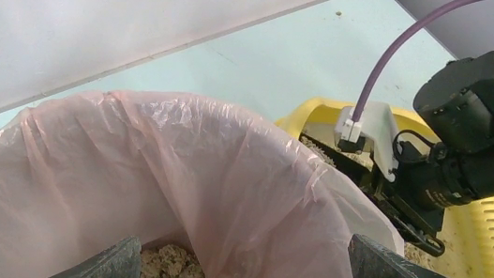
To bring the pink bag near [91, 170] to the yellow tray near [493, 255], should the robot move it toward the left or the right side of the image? Right
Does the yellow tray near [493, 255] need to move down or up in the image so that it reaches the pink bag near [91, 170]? Up
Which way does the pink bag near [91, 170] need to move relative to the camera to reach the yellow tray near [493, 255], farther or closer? Farther
